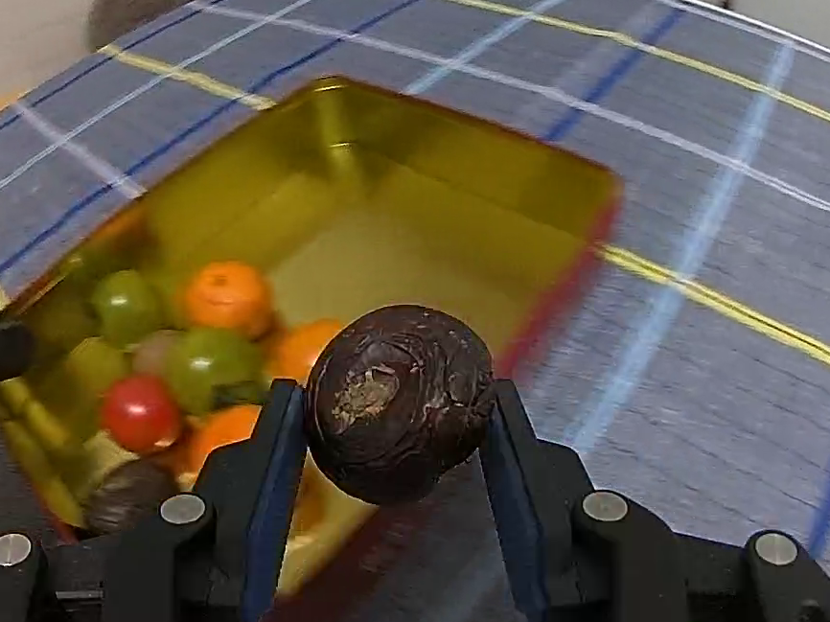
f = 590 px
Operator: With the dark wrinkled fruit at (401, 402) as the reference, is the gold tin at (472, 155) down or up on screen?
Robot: up
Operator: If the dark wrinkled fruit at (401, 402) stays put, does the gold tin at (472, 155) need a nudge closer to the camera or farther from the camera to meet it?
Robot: closer
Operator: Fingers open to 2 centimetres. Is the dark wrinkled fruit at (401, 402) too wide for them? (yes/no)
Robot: yes
